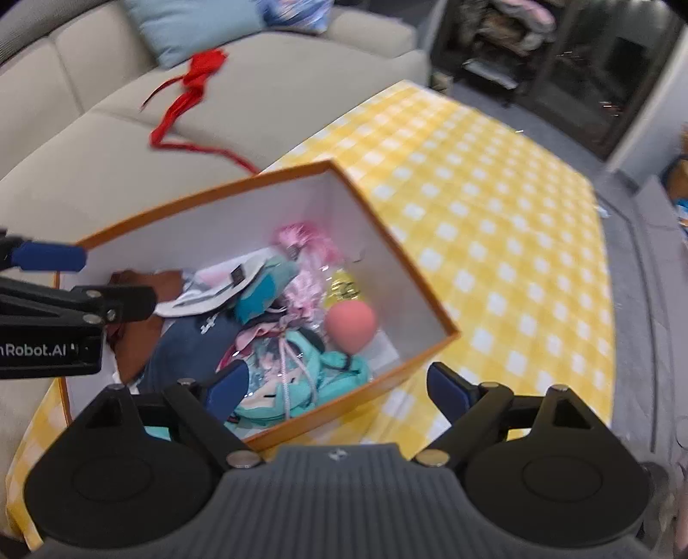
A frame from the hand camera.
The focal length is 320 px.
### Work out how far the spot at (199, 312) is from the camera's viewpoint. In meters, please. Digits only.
0.273

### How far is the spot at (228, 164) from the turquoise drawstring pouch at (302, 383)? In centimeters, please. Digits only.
38.0

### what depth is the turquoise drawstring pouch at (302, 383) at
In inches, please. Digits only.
10.8

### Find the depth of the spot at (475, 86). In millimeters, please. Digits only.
1828

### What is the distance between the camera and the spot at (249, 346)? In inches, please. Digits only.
11.6

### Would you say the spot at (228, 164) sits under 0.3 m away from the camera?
no

